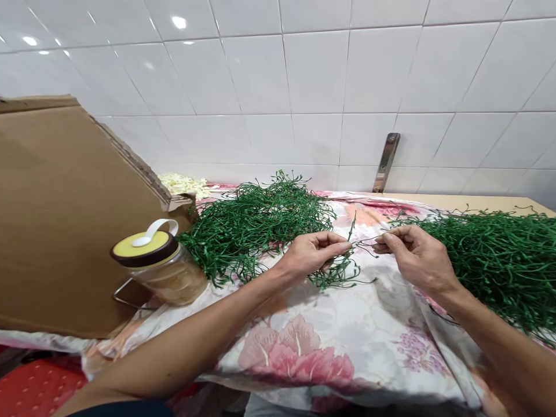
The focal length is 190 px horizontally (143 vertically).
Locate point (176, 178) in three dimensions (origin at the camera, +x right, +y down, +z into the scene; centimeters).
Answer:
(-37.3, -15.3, 81.5)

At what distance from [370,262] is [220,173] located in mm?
671

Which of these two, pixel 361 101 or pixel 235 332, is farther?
pixel 361 101

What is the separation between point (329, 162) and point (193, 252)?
51.0 cm

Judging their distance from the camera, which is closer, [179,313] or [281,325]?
[281,325]

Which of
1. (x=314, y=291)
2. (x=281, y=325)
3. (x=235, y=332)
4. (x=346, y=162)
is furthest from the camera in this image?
(x=346, y=162)

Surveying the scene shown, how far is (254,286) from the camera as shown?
0.903ft

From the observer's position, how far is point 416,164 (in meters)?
0.534

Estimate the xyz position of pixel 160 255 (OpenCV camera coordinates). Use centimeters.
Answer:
(-15.3, 8.3, 29.1)

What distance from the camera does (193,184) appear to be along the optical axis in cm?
77.7

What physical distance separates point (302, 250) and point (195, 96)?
0.641 m

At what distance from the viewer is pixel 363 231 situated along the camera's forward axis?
453 mm

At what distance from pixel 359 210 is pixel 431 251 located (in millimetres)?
325

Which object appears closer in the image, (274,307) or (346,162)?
(274,307)

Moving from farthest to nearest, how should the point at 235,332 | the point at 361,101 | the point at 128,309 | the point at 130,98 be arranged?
the point at 130,98 → the point at 361,101 → the point at 128,309 → the point at 235,332

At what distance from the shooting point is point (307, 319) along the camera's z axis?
300 millimetres

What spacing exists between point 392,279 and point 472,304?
149 mm

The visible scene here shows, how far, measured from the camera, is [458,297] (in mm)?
190

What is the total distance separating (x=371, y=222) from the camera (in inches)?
18.94

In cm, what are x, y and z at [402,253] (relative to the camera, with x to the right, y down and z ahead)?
(18.2, 8.8, 24.2)

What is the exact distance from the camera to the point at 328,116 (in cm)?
51.0

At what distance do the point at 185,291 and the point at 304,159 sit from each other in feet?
1.808

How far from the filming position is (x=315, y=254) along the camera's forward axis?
0.878 feet
